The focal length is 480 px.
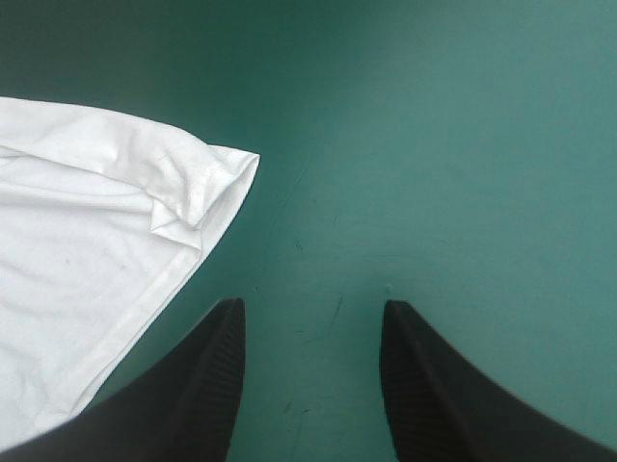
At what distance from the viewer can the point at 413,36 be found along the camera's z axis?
15.30 inches

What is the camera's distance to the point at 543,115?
14.22 inches

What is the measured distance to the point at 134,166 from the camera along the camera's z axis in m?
0.407

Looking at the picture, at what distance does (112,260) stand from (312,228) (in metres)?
0.169

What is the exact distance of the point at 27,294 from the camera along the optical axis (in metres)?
0.400

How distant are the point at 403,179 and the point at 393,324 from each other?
0.275 metres

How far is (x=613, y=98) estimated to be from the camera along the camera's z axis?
1.159 feet

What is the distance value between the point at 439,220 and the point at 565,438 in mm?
302

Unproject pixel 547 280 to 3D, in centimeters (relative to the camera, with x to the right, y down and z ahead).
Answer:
(17.0, 5.1, 34.1)

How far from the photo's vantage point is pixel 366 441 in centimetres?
34.0

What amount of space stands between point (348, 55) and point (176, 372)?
1.158 feet

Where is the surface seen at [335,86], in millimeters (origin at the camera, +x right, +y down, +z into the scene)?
(23, -101, 393)

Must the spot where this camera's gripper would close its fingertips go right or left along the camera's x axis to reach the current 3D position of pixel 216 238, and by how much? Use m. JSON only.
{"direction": "left", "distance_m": 0.075}

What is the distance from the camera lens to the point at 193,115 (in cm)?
40.8

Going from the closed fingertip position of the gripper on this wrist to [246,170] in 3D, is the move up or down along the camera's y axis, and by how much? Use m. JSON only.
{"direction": "up", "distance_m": 0.063}

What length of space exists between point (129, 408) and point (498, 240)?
0.325m

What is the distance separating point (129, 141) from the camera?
41.2 centimetres

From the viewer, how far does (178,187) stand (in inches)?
15.70

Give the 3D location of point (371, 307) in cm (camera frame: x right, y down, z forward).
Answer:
(4.8, 7.4, 35.6)

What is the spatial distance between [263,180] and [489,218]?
6.93 inches

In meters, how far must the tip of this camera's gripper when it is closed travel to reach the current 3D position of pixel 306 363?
0.248

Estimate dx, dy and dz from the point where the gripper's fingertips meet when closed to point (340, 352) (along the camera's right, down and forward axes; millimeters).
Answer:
(23, 75, 231)
